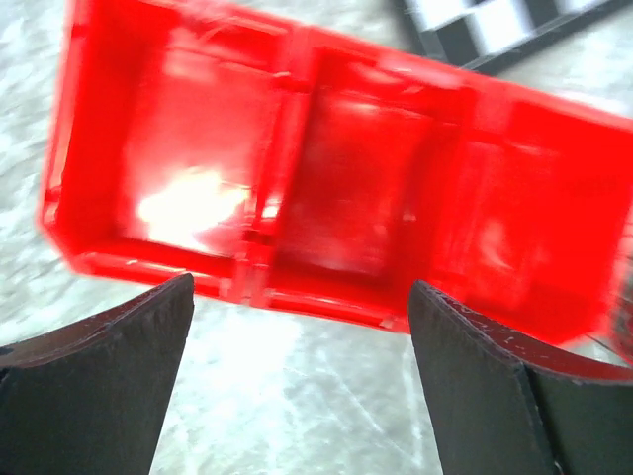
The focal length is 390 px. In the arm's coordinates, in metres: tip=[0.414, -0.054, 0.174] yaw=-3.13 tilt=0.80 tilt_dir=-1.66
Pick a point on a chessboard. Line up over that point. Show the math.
Chessboard: pixel (485, 37)
Spot straight below the gripper: (288, 244)
Error right in the picture ≈ 0.144 m
Error up in the picture ≈ 0.157 m
Picture right, in the arm's axes = (cos(yaw), sin(yaw)) = (cos(-3.13), sin(-3.13)) = (-1.000, -0.012)
Picture up, in the arm's axes = (-sin(yaw), cos(yaw)) = (0.012, -1.000)
Move = error right · picture right + error up · picture up = 0.144 · (-1.000, -0.012) + 0.157 · (0.012, -1.000) = (-0.142, -0.159) m
Goal = tip + move = (0.414, -0.054) + (-0.142, -0.159) = (0.272, -0.213) m
Distance to move = √((-0.142)² + (-0.159)²) = 0.213 m
Lined up before moving (within 0.02 m)? 0.213 ≥ 0.02, so no
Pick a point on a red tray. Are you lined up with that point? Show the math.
Red tray: pixel (311, 168)
Spot straight below the gripper: (288, 244)
Error right in the picture ≈ 0.018 m
Error up in the picture ≈ 0.059 m
Picture right, in the arm's axes = (cos(yaw), sin(yaw)) = (cos(-3.13), sin(-3.13)) = (-1.000, -0.012)
Picture up, in the arm's axes = (-sin(yaw), cos(yaw)) = (0.012, -1.000)
Move = error right · picture right + error up · picture up = 0.018 · (-1.000, -0.012) + 0.059 · (0.012, -1.000) = (-0.017, -0.059) m
Goal = tip + move = (0.414, -0.054) + (-0.017, -0.059) = (0.397, -0.113) m
Distance to move = √((-0.017)² + (-0.059)²) = 0.061 m
Lined up (within 0.02 m)? 0.061 ≥ 0.02, so no
